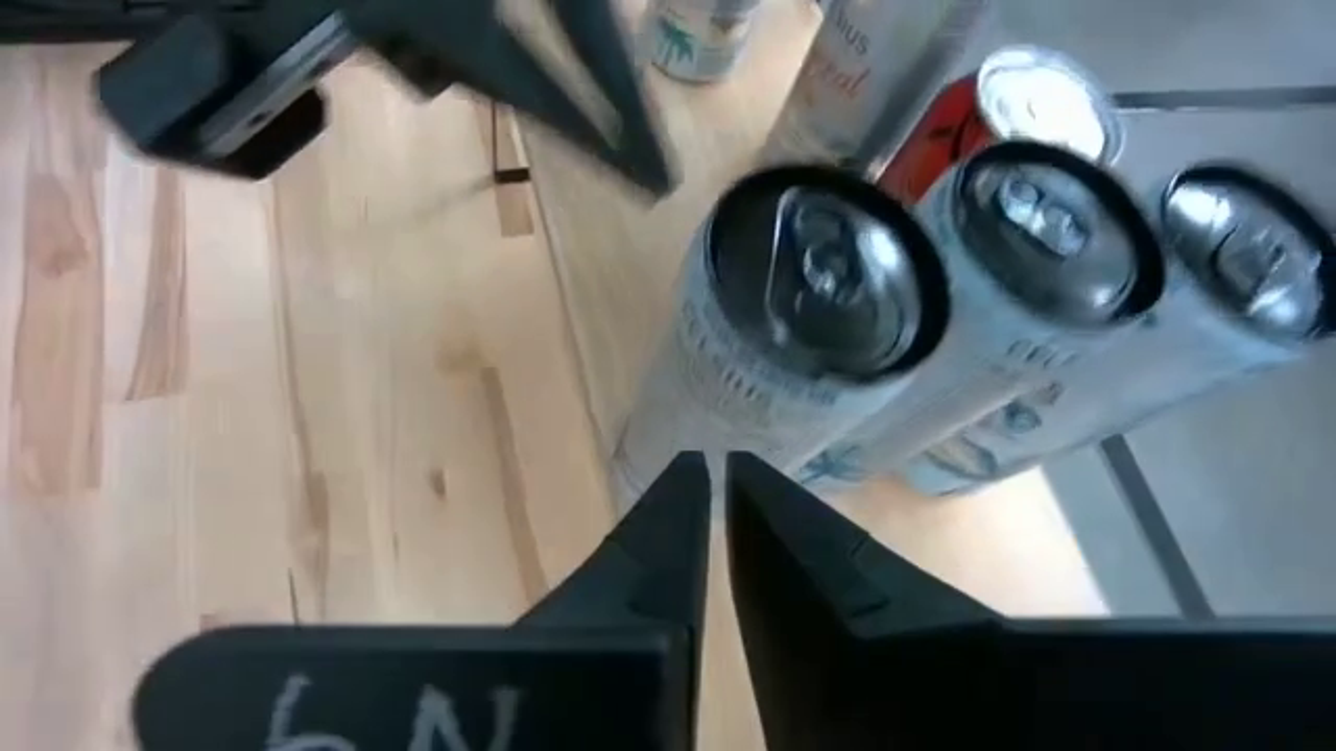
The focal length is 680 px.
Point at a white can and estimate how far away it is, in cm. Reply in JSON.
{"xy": [808, 320], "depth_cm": 13.6}
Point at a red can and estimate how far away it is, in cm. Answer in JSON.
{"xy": [1032, 97], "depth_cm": 22.6}
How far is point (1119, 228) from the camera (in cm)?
15.9
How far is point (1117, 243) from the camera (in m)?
0.16
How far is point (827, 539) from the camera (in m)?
0.07
